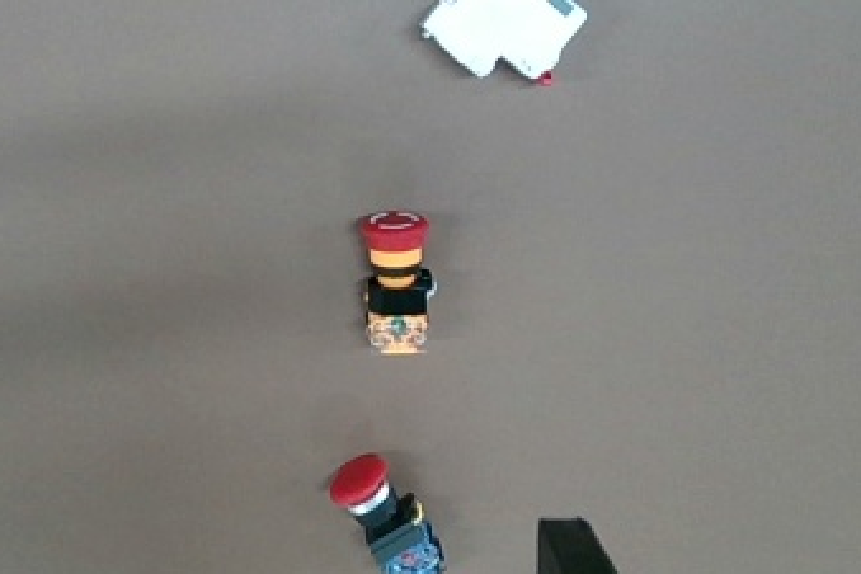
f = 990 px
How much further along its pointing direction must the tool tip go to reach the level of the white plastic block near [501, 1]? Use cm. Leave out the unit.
36.9
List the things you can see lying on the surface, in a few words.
two push-button switches, a white plastic device
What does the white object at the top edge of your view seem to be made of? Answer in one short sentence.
It seems to be made of plastic.
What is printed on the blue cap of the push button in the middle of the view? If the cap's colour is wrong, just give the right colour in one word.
Red
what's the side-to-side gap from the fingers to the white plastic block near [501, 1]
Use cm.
right 11.4
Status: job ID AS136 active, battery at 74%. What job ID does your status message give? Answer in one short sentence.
The job ID is AS136.
